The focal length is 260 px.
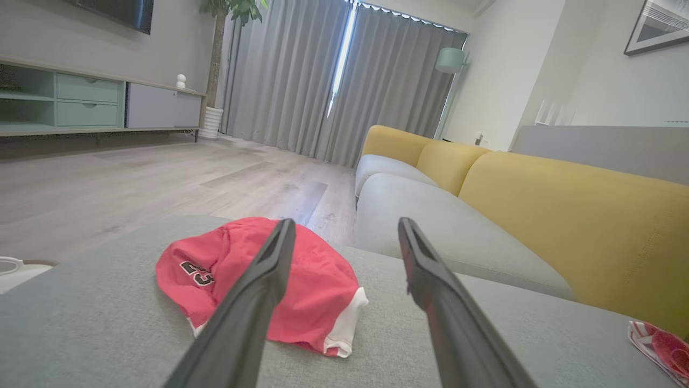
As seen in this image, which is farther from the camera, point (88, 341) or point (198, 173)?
point (198, 173)

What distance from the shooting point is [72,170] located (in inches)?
52.06

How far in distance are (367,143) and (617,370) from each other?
8.997 feet

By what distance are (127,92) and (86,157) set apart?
1.711 feet

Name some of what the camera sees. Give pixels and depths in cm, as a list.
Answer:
- garment [317, 281]: 26.8 cm

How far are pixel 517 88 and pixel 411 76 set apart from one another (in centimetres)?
179.8

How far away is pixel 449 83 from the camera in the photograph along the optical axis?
3421 millimetres

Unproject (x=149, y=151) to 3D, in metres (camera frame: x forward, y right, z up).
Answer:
(1.978, -1.493, 0.416)

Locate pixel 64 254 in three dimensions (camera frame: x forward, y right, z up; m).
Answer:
(0.771, -0.865, -0.149)

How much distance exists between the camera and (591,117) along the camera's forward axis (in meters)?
1.504

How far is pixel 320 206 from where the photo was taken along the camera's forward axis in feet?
5.960

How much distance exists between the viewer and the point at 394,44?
3.319 meters

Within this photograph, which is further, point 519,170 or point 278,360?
point 519,170

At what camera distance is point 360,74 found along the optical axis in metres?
3.433

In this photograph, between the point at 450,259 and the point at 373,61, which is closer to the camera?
the point at 450,259

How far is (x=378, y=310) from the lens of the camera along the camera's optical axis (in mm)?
314

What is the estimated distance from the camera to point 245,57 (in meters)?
3.407

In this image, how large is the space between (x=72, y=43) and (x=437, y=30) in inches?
140.69
